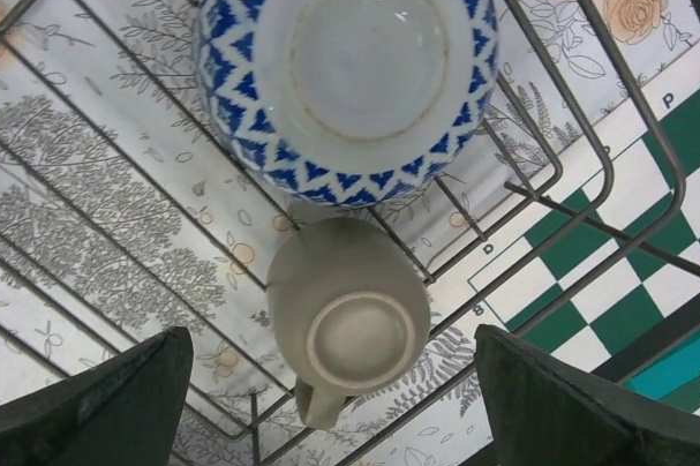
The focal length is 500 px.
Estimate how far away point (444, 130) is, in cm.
16.0
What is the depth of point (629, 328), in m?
0.29
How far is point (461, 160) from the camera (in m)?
0.24
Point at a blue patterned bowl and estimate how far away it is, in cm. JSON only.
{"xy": [345, 74], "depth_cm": 14.5}
